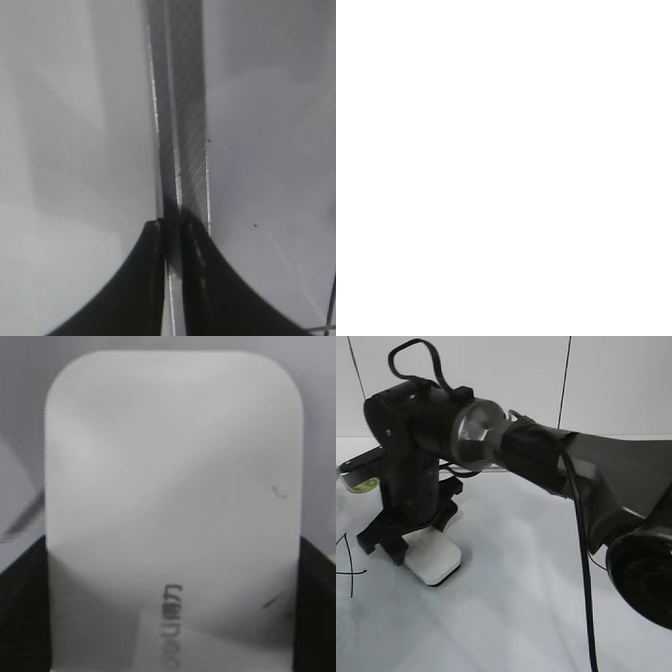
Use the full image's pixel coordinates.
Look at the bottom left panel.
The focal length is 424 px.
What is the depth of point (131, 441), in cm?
9.9
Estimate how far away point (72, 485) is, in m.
0.100
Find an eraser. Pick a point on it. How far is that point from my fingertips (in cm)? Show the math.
Where the fingertips would meet: at (170, 561), depth ≈ 12.1 cm
Eraser: at (172, 498), depth ≈ 10.0 cm
Forward = object depth − fingertip depth = 10.0 − 12.1 = -2.1 cm
Right of the fingertips ≈ 0.1 cm
Down from the fingertips ≈ -1.9 cm
Distance = √(forward² + right² + down²) = √((-2.1)² + 0.1² + (-1.9)²) = 2.8 cm
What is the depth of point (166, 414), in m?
0.099
